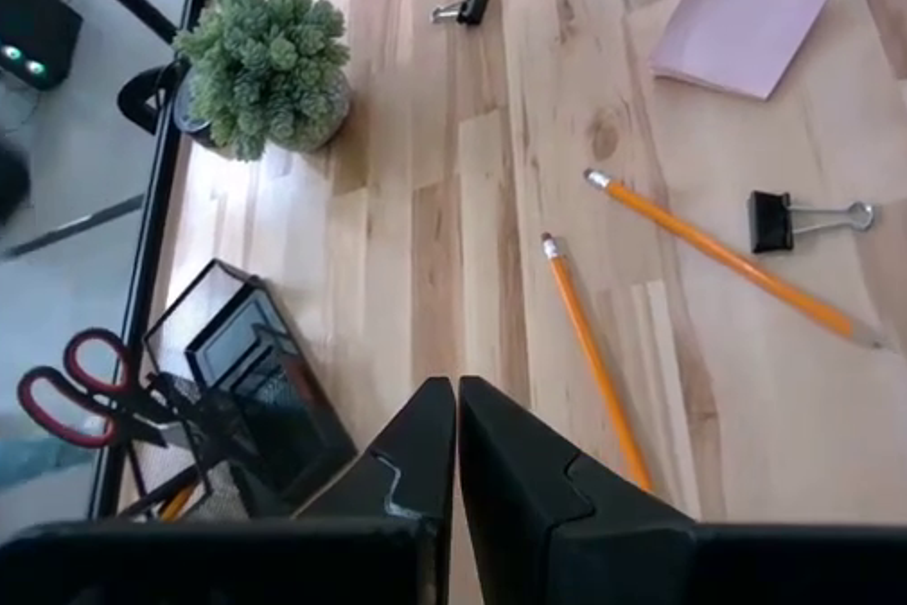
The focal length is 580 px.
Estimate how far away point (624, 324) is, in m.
0.35
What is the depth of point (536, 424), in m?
0.08
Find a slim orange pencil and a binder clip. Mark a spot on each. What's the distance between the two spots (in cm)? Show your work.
Slim orange pencil: at (816, 309), depth: about 29.7 cm
Binder clip: at (769, 205), depth: about 32.1 cm
Gap in the image plane: about 5.9 cm
Depth gap = 32.1 - 29.7 = 2.4 cm
Straight-line distance = sqrt(gap in the image plane^2 + depth gap^2) = sqrt(5.9^2 + 2.4^2) = 6.4 cm
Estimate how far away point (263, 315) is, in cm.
50.5
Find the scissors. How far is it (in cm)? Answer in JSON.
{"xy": [139, 419], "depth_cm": 38.2}
